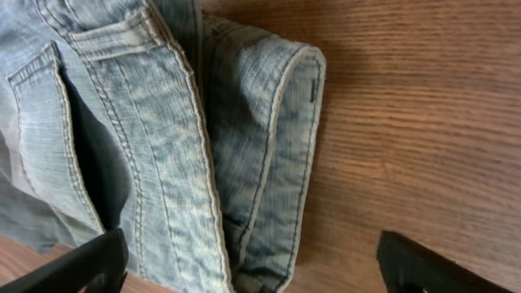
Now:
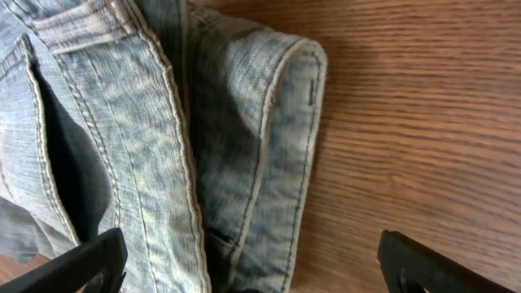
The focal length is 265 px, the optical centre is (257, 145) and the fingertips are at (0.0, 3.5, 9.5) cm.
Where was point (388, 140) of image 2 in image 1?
[380, 131]
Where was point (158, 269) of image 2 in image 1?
[180, 249]
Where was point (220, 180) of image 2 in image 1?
[231, 170]
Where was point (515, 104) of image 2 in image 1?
[485, 98]
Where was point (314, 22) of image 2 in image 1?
[314, 28]
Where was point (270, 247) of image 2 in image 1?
[277, 228]
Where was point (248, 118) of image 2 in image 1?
[258, 114]
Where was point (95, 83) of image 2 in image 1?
[121, 85]
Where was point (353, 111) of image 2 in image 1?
[349, 106]
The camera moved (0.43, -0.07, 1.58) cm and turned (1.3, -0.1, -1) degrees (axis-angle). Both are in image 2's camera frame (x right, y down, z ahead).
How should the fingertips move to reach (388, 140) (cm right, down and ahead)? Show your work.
Match in image 1: (380, 131)
Lens distortion: small
Corrected for the turn = (380, 131) rotated by (-1.3, 0.1, 1) degrees = (381, 139)
Disparity in x = 381 - 388 = -7 px, too small to triangulate
Estimated depth: about 10.7 cm
Right of the camera = (x - centre x) * depth / focal length = (388 - 257) * 10.7 / 265 = 5.3 cm
Down from the camera = (y - centre y) * depth / focal length = (140 - 145) * 10.7 / 265 = -0.2 cm
From the fingertips = (right, down, depth) - fingertips = (5.3, -0.2, 10.7) - (0.0, 3.5, 9.5) = (5.3, -3.7, 1.2) cm
Would closing now pinch that exact spot? no
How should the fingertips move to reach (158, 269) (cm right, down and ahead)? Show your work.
Match in image 1: (180, 249)
Lens distortion: small
Corrected for the turn = (180, 249) rotated by (-1.3, 0.1, 1) degrees = (178, 255)
Disparity in x = 178 - 158 = 20 px
Pixels from centre = 178 - 257 = -79 px
Depth = (focal length * move right - pixels from centre * move ahead) / disparity = (265 * 0.43 - (-79) * 1.58) / 20 = (113.95 - (-124.82)) / 20 = 238.77 / 20 = 11.9 cm
Right of the camera = (x - centre x) * depth / focal length = (158 - 257) * 11.9 / 265 = -4.4 cm
Down from the camera = (y - centre y) * depth / focal length = (269 - 145) * 11.9 / 265 = 5.6 cm
From the fingertips = (right, down, depth) - fingertips = (-4.4, 5.6, 11.9) - (0.0, 3.5, 9.5) = (-4.4, 2.1, 2.4) cm
Would closing now pinch that exact spot? no
